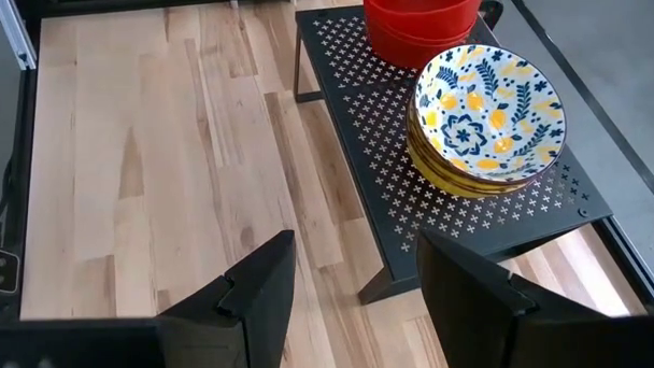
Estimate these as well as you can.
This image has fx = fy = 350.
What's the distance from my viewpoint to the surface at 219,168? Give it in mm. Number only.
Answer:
479
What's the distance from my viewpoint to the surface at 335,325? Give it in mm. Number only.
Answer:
405
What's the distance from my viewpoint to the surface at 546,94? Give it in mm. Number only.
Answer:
276
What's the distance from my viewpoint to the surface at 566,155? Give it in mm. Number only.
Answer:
358
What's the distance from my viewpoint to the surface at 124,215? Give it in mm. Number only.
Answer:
436
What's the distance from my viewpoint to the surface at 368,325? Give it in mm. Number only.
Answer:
408
